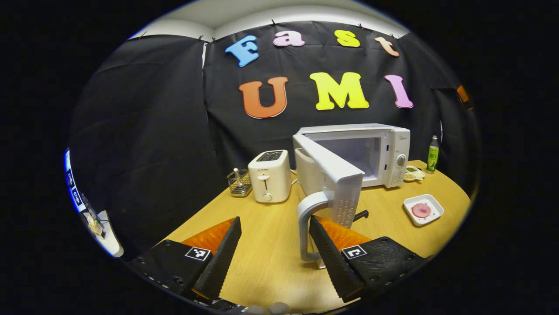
**Estimate how far from the lens the door handle at 303,228 is.
A: 6.7 cm
B: 14.2 cm**
B

**Looking at this photo, what's the depth of the spot at 326,124?
A: 74.3 cm
B: 123.6 cm**
A

**how far away is the spot at 185,224 from the camera in this shot
A: 34.1 cm
B: 16.6 cm**
A

**Depth to the spot at 231,167, please.
A: 152.7 cm
B: 87.9 cm**
B

**In this picture, how far from the camera is the spot at 177,240?
A: 60.3 cm
B: 39.5 cm
C: 92.2 cm
D: 25.9 cm**
D

**What's the depth of the spot at 293,74 in this frame?
A: 146.8 cm
B: 33.0 cm
C: 69.6 cm**
C

**How far apart, point to point, are the spot at 177,240 and the door handle at 303,228?
A: 83.0 cm
B: 38.6 cm
C: 18.0 cm
D: 178.4 cm**
B

**How far away from the viewer does the spot at 243,86 sit?
A: 123.1 cm
B: 44.9 cm
C: 74.4 cm**
C

